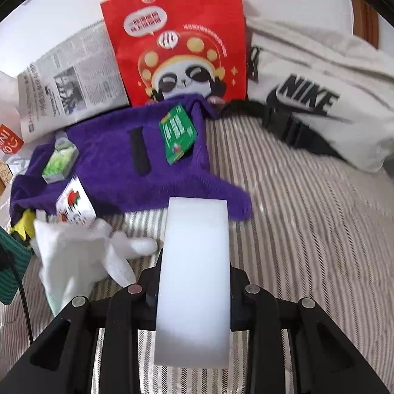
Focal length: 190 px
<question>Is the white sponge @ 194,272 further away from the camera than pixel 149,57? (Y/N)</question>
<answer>N.</answer>
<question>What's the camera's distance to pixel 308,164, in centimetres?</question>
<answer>Around 22.3 centimetres.</answer>
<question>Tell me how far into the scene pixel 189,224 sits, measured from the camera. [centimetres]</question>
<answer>Around 8.9 centimetres.</answer>
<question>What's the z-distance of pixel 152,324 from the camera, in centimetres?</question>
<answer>Around 6.5 centimetres.</answer>
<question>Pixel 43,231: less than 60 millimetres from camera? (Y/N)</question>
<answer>N.</answer>
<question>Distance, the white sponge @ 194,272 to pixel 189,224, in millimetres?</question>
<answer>Around 23 millimetres.</answer>
